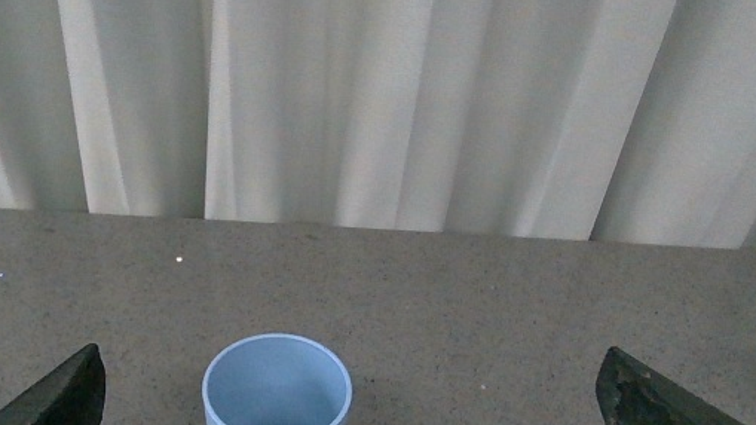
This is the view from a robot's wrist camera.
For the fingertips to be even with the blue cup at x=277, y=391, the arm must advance 19.6 centimeters.
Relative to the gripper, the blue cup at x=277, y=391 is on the left.
